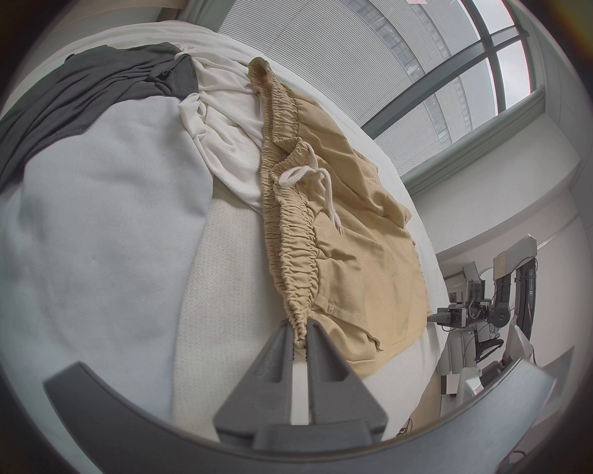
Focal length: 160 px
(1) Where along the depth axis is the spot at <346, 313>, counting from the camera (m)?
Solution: It's 0.106 m away.
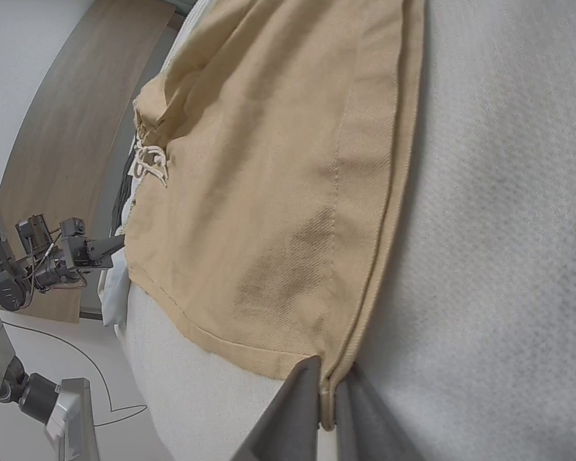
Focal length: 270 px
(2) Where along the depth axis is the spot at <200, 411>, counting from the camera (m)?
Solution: It's 0.166 m away.
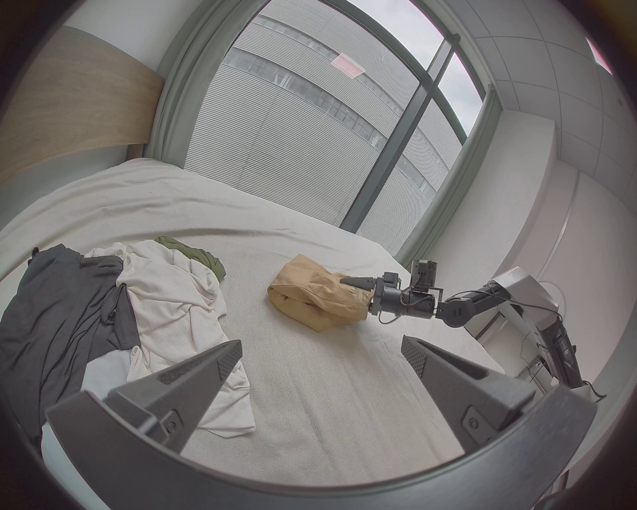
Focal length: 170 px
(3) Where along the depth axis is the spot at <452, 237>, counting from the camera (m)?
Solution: It's 1.618 m away.
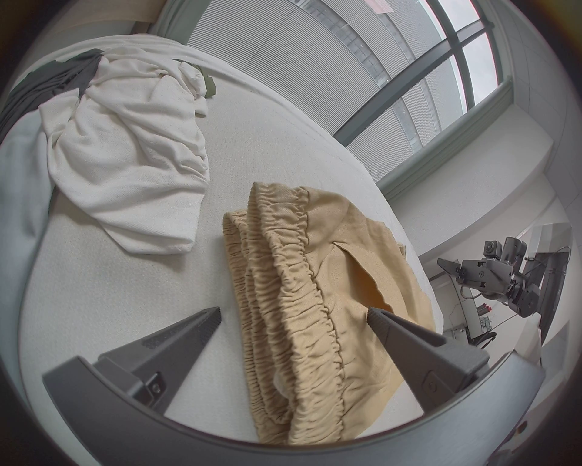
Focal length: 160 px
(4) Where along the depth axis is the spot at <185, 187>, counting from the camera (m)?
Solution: It's 0.094 m away.
